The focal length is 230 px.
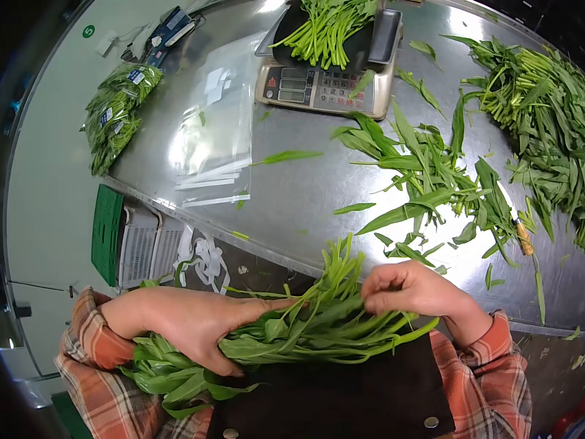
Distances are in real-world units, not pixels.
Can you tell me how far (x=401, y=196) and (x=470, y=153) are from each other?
204 millimetres

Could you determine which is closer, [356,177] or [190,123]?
[356,177]

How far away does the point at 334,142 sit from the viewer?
18.97 inches

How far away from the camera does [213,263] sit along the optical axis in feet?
4.740

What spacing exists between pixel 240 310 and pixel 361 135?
16.82 inches

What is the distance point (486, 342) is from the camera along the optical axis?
0.571 ft

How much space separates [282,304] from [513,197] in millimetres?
539

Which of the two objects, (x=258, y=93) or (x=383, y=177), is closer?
(x=383, y=177)

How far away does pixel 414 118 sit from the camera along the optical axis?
42.5cm

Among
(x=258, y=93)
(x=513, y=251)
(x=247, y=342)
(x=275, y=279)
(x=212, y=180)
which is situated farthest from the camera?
(x=275, y=279)

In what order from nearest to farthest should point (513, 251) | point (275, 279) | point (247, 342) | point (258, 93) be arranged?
point (247, 342) → point (513, 251) → point (258, 93) → point (275, 279)

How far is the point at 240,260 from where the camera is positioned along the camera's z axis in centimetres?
135.9

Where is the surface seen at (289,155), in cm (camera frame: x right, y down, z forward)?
(-1.0, -15.1, 51.8)

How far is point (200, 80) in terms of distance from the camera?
2.133 ft

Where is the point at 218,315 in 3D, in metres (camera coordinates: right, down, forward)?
(-0.065, 0.081, 0.173)

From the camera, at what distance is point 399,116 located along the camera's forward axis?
43.7 centimetres

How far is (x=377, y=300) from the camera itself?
22.1 centimetres

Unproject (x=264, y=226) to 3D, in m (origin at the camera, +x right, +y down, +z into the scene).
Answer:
(-0.065, 0.017, 0.524)

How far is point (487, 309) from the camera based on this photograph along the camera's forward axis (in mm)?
326

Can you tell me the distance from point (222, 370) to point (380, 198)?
0.410 meters

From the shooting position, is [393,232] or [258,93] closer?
[393,232]

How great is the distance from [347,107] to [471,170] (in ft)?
1.031

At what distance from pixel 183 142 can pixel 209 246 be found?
3.184 ft
